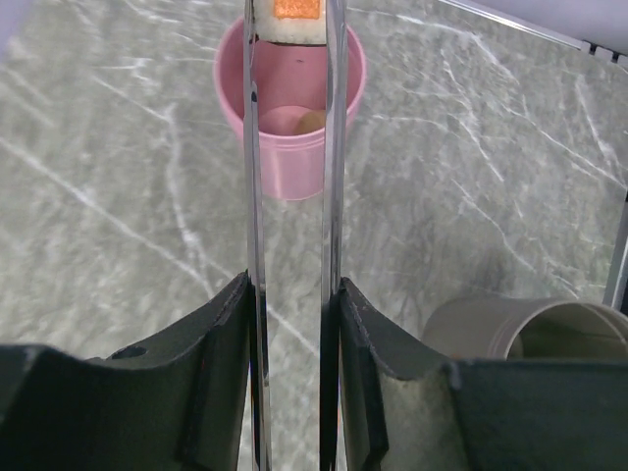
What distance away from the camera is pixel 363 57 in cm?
26.5

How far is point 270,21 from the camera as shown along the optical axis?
134 millimetres

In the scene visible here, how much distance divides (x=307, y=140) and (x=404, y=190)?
185 millimetres

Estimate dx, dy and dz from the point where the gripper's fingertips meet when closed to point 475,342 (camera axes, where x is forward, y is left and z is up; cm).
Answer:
(13.1, -12.5, -5.9)

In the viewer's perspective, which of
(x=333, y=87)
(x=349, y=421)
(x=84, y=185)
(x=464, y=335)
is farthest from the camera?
(x=84, y=185)

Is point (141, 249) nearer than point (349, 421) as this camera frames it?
No

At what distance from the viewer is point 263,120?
0.410 meters

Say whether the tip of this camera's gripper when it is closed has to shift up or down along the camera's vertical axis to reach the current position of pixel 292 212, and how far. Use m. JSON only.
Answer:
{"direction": "up", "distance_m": 0.044}

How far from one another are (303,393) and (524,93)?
41.4cm

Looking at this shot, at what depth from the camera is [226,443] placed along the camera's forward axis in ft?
0.320

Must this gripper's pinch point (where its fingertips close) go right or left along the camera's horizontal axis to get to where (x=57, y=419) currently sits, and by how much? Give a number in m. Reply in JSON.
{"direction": "left", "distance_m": 0.020}

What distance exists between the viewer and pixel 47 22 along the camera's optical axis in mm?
425

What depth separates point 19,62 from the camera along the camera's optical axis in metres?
0.416

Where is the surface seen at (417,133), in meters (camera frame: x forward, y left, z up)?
(0.425, -0.116, 0.115)

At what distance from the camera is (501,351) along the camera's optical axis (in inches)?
9.55

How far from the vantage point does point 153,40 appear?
428 mm

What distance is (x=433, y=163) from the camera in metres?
0.421

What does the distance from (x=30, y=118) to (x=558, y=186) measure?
58.1 cm

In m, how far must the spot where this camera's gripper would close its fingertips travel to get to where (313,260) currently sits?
0.248

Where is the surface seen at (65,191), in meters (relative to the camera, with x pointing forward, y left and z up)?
(0.396, 0.258, 0.048)

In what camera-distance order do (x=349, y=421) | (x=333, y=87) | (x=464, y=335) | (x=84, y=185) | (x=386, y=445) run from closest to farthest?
(x=386, y=445), (x=349, y=421), (x=333, y=87), (x=464, y=335), (x=84, y=185)

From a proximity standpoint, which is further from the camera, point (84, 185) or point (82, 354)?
point (84, 185)

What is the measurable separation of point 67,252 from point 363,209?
0.307 meters

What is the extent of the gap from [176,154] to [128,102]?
8.1 cm

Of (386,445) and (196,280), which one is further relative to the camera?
(196,280)

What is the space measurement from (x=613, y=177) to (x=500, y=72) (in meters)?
0.174

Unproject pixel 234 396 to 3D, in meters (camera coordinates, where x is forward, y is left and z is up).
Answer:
(0.106, 0.022, -0.044)
